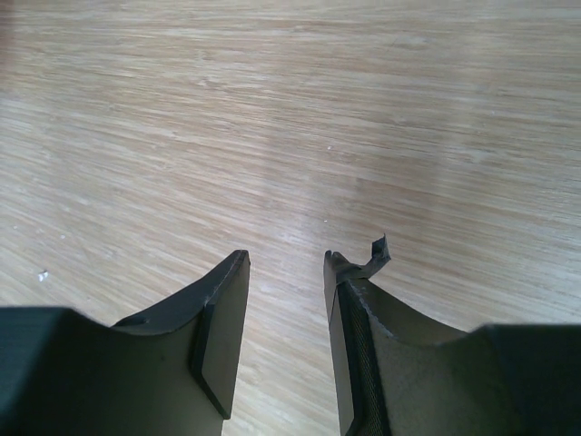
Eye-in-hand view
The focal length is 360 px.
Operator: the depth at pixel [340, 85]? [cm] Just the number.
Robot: 17.9
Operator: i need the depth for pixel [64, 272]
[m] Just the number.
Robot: 0.318
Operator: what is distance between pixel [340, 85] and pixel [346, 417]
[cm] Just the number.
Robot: 14.7
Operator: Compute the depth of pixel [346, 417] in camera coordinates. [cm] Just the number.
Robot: 9.7
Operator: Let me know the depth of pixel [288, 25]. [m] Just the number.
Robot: 0.189
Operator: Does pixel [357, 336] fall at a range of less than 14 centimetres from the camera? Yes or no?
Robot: Yes
